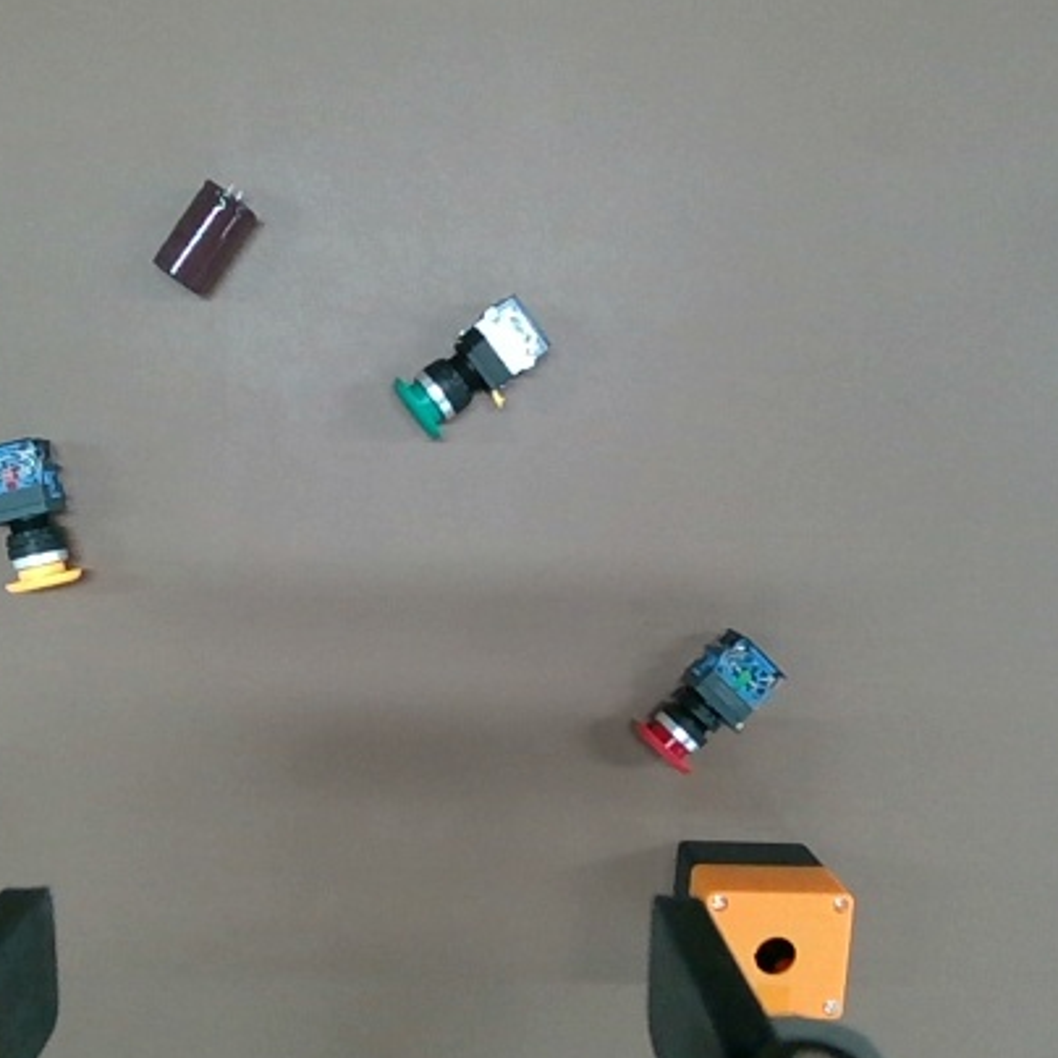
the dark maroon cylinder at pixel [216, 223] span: 2.1 in.
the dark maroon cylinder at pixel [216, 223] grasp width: 1.2 in.
